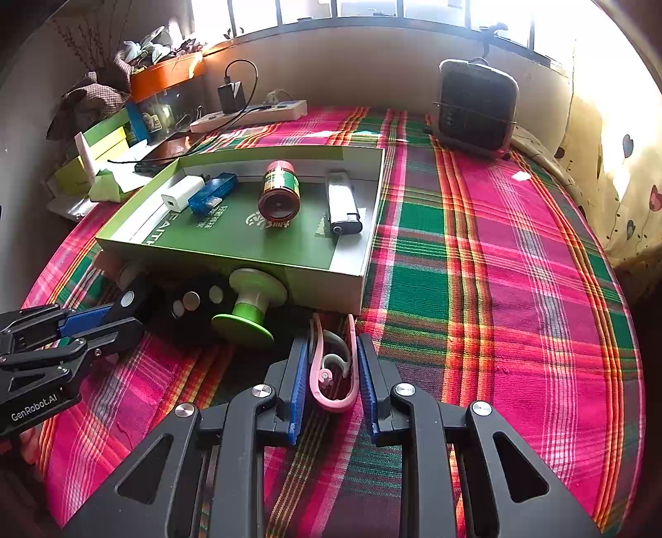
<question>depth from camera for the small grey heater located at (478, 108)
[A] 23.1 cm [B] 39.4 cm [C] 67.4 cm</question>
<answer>A</answer>
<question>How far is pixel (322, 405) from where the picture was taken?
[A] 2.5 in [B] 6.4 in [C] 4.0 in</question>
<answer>C</answer>
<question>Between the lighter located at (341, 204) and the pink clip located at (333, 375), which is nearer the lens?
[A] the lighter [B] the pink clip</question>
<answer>B</answer>
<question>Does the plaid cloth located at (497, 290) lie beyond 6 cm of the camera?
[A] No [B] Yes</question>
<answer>B</answer>
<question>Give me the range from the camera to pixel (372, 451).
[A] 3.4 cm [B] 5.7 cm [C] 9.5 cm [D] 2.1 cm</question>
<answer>C</answer>
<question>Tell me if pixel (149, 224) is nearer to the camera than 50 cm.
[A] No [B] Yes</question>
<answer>B</answer>
